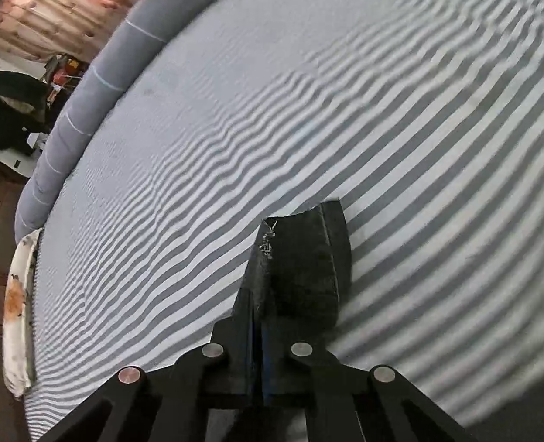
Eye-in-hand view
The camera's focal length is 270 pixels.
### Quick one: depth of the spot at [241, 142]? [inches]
10.1 in

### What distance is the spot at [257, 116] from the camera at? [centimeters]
25.9 cm

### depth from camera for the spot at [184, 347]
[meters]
0.209 m

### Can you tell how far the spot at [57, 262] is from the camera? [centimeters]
53.0 cm

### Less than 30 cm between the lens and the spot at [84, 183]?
nope

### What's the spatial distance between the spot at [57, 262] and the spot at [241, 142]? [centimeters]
62.0 cm

